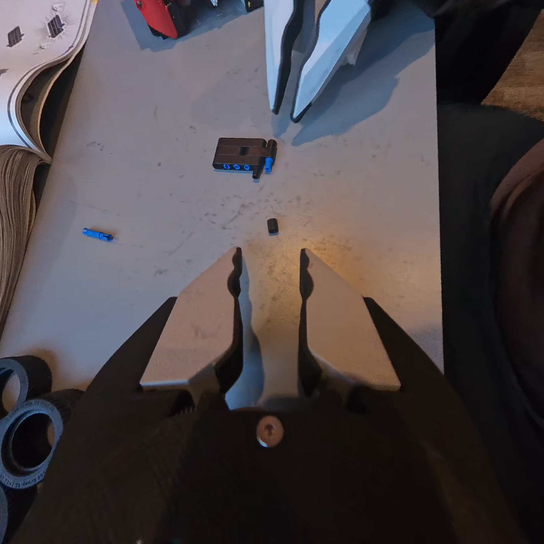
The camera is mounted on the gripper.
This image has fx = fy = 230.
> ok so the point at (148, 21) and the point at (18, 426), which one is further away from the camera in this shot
Looks like the point at (148, 21).
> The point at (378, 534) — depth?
About 38mm from the camera.
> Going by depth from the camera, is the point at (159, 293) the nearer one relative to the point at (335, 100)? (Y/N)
Y
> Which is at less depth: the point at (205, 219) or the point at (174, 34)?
The point at (205, 219) is closer to the camera.
